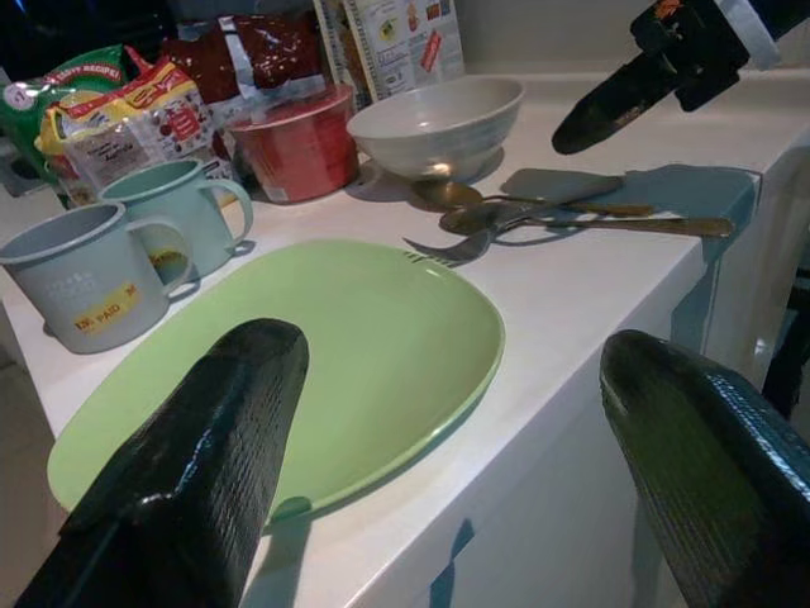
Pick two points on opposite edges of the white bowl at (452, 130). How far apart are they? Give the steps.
Real size ≈ 12.4 cm
Endpoints: (366, 153), (515, 115)
Apparent size = √((515 − 366)² + (153 − 115)²) = 154 px
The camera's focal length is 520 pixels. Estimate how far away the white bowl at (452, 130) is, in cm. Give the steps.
Depth = focal length × real size / apparent size = 520 × 12.4 / 154 = 41.9 cm
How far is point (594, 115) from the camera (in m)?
0.295
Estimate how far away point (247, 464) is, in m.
0.072
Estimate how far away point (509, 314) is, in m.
0.290
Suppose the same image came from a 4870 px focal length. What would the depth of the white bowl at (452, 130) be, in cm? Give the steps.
Depth = focal length × real size / apparent size = 4870 × 12.4 / 154 = 392.1 cm
